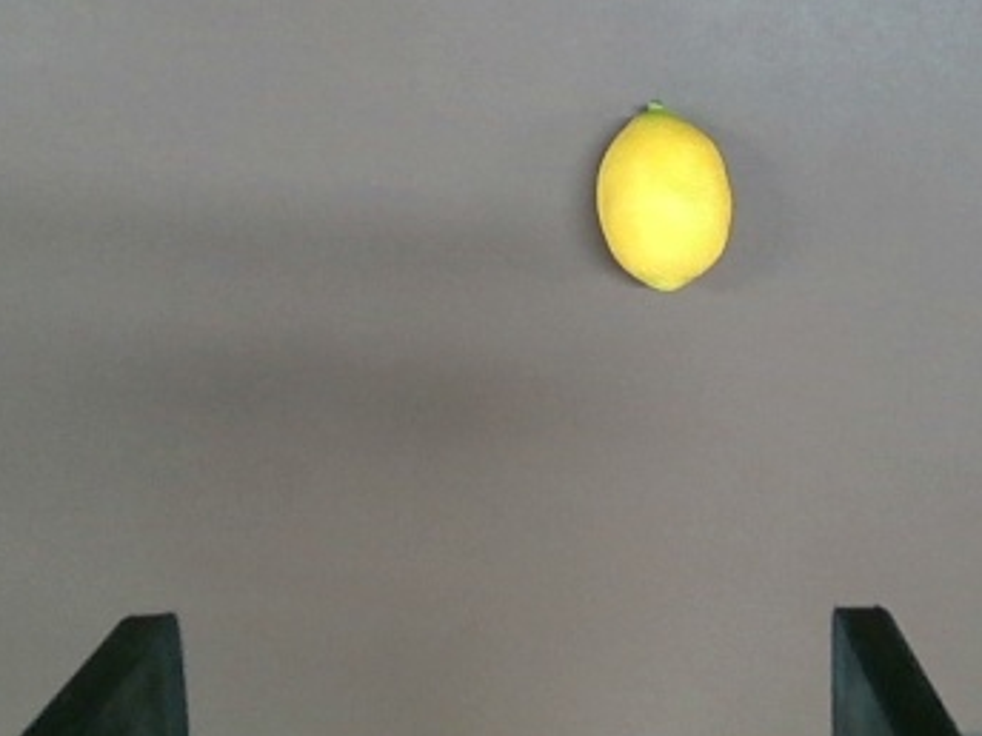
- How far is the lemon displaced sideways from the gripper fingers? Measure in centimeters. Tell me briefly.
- Just about 5.0 cm right.
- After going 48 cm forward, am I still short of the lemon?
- No
